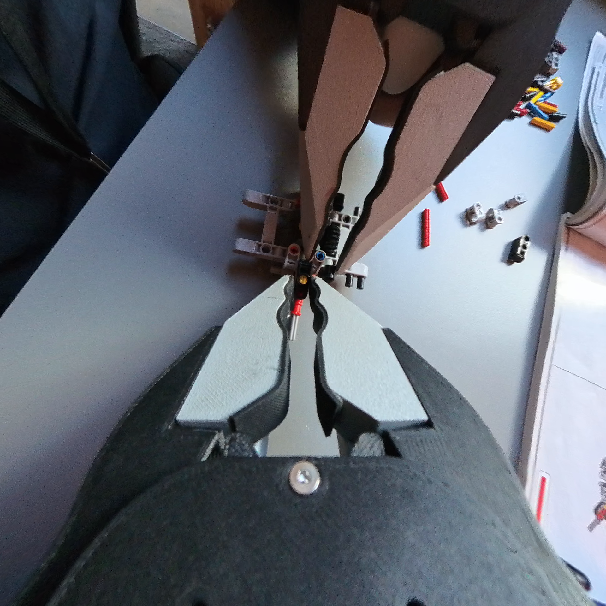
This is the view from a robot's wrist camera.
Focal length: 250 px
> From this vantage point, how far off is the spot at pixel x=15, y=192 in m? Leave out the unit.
0.153
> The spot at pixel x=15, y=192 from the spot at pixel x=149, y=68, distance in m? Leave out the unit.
0.272
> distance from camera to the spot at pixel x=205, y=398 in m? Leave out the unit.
0.069
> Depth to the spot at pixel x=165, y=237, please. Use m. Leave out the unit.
0.163
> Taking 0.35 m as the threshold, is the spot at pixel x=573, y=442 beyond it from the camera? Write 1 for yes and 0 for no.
0
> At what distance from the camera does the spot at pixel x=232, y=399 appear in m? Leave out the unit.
0.069
